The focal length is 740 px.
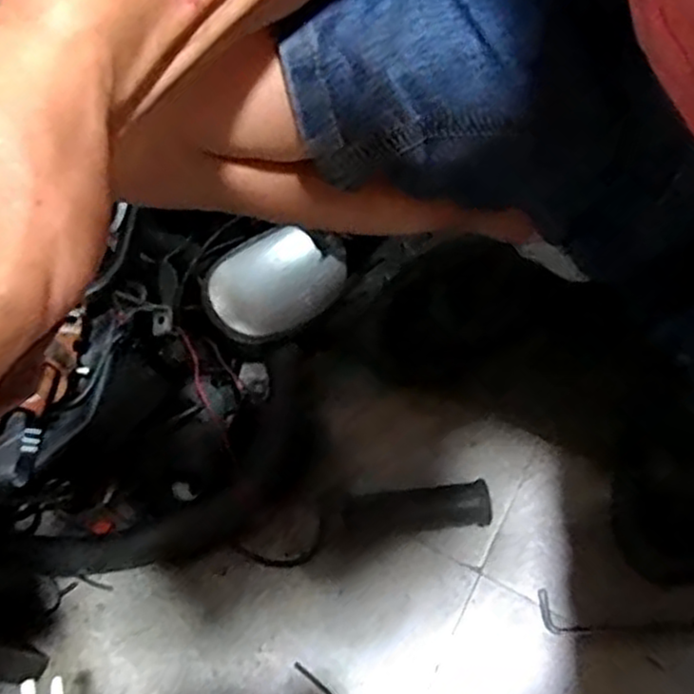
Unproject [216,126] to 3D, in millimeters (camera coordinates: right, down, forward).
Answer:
(-59, -100, 336)

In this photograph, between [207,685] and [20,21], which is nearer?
[20,21]

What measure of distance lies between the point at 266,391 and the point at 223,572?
164mm

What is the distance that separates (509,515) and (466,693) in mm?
141

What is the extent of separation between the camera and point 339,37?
12.96 inches

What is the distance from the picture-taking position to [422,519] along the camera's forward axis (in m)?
0.577

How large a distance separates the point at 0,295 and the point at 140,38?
97 mm

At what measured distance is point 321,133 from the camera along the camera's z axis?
33.9cm

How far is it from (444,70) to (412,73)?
1.7cm

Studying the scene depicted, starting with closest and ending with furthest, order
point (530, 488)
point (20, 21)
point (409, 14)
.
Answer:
point (20, 21), point (409, 14), point (530, 488)

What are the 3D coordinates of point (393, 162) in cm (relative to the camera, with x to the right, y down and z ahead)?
(2.2, -8.9, 35.6)

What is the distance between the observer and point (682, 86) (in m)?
0.336

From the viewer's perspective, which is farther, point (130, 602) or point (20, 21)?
point (130, 602)

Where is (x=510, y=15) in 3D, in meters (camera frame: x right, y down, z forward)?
(0.080, -0.161, 0.361)

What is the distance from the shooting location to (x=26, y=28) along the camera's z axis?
207 mm

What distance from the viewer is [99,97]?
0.217 metres

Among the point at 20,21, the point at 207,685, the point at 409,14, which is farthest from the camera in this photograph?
the point at 207,685

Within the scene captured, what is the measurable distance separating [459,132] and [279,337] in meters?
0.297

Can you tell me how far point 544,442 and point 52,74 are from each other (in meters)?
0.522

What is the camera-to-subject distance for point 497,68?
360 millimetres

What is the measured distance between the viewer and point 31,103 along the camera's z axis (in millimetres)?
199

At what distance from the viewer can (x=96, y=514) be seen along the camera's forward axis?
59.9cm

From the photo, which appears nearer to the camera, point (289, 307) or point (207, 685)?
point (207, 685)
